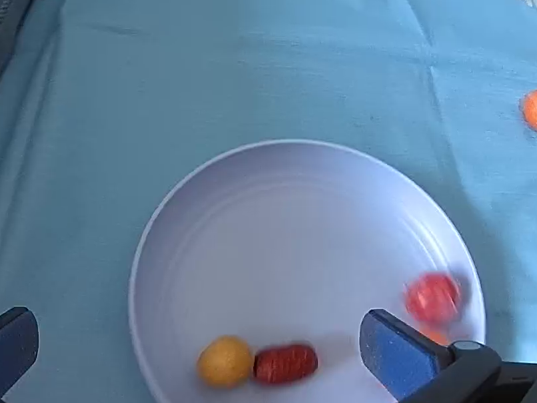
Query: Guess how far the yellow fruit at 225,363 is from the lens. Roughly is fine.
Result: approximately 22 cm
Query: Please work out how wide the yellow fruit at 225,363 is. Roughly is fine.
Result: approximately 3 cm
Query: Could you estimate how far the red fruit at 288,363 is from the camera? Roughly is fine.
Result: approximately 23 cm
